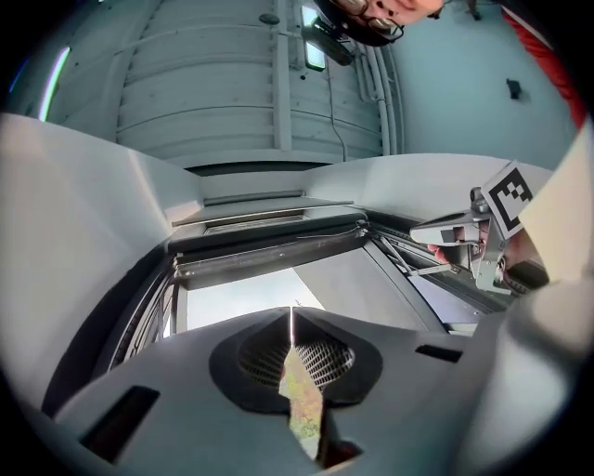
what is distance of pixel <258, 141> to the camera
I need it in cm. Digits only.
117.5

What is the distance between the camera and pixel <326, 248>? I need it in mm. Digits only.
459

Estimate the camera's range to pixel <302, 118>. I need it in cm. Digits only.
120.7

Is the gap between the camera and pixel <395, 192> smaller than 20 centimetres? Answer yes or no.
no

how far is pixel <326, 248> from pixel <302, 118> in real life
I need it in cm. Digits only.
147.2

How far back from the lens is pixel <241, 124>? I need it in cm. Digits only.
105.9

